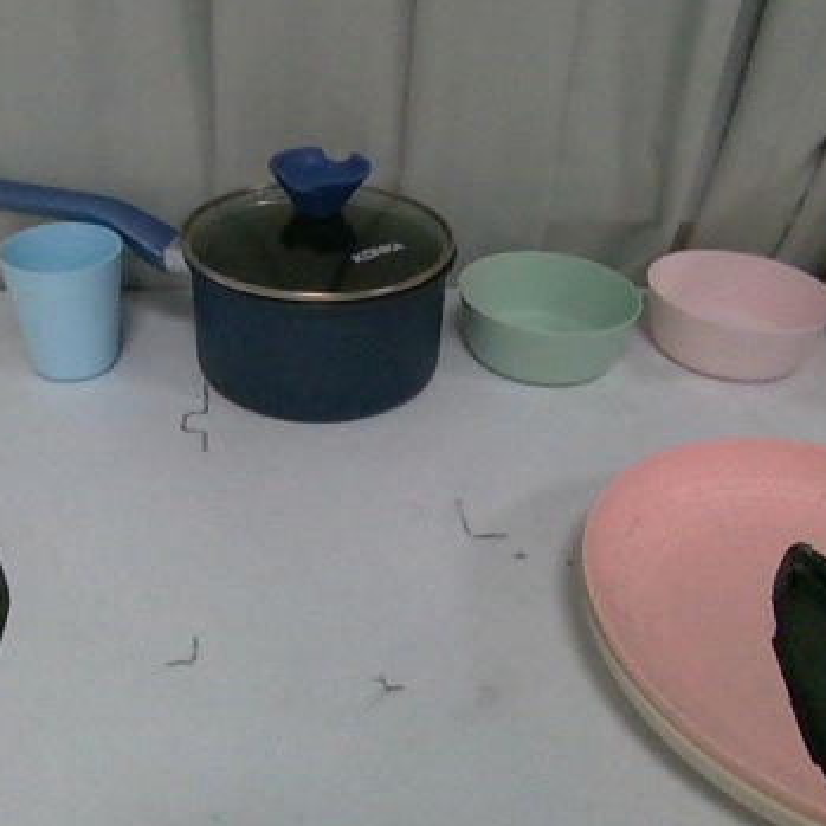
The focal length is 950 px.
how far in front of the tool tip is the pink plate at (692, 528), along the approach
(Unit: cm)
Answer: 28.7 centimeters
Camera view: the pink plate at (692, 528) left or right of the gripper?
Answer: right
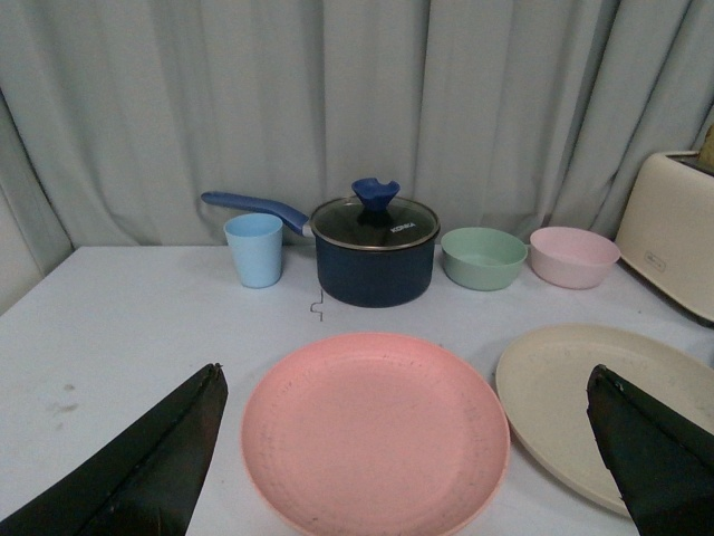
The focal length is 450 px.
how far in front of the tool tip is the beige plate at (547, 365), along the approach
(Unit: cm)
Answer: 28.1 centimeters
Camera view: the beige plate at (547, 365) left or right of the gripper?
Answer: right
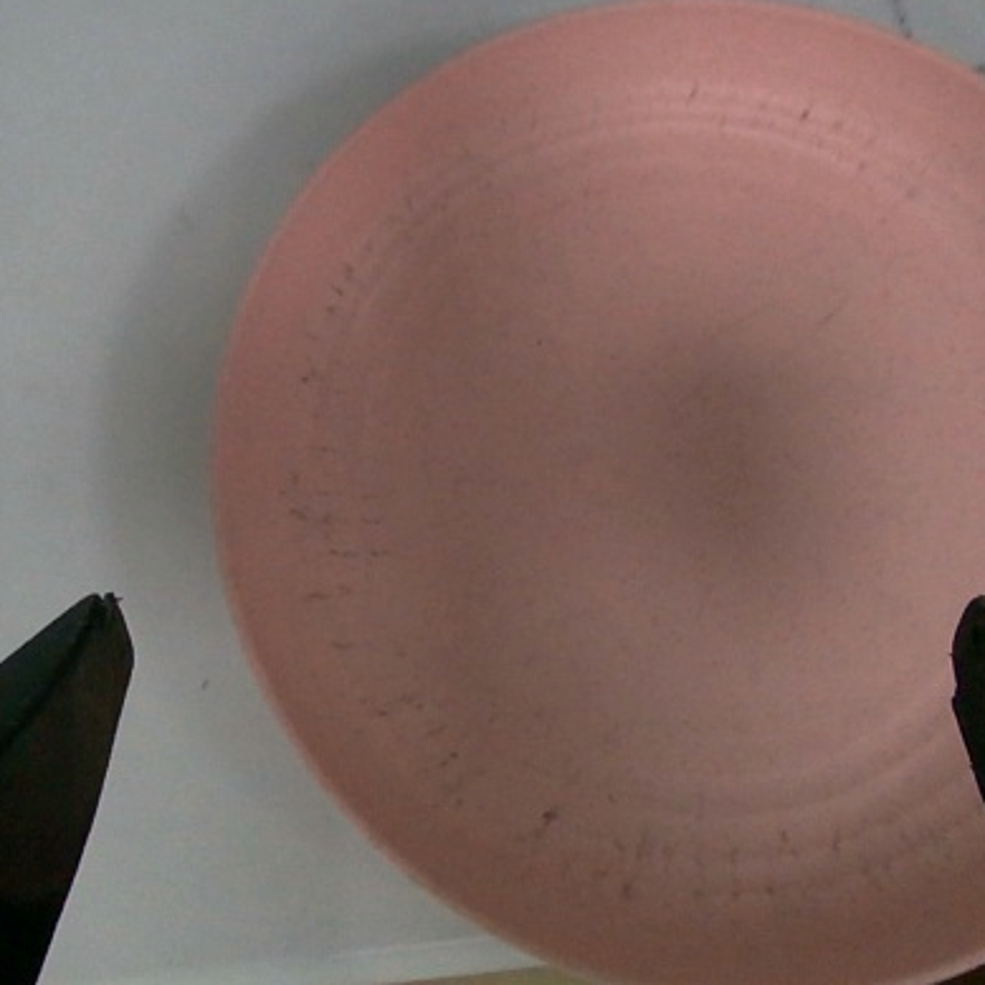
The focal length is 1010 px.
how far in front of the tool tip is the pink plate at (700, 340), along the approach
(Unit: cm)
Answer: 15.1 centimeters
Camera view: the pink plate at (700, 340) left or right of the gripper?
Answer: right
